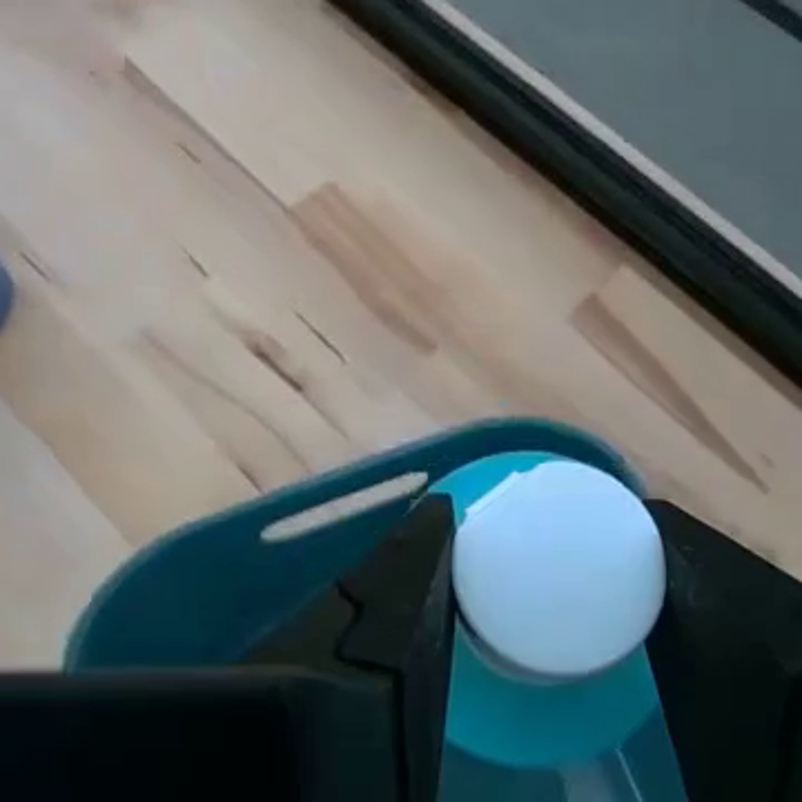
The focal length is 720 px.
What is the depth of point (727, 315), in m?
0.302
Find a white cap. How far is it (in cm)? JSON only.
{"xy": [558, 553], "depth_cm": 8.8}
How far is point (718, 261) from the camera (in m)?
0.296
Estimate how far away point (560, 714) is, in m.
0.106
